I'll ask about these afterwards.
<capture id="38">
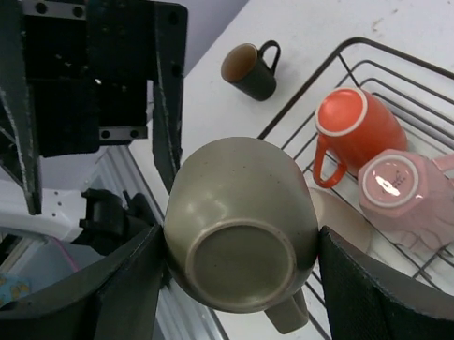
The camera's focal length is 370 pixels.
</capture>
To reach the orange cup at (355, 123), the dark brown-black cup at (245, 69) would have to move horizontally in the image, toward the right.
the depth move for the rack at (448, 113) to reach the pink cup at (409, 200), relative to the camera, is closer
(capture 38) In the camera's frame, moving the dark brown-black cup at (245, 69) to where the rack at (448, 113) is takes 243 millimeters right, 94 millimeters down and 145 millimeters back.
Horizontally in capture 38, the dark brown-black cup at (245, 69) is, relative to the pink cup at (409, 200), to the left.
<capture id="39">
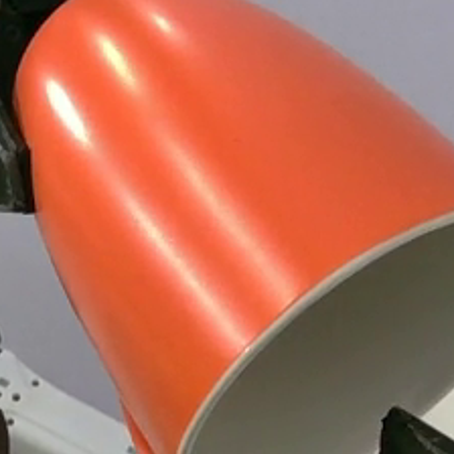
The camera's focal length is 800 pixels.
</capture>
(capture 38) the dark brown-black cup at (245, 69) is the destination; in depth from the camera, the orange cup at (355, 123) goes farther
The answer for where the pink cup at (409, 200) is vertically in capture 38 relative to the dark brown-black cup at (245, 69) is down.
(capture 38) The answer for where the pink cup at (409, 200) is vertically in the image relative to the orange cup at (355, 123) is down.
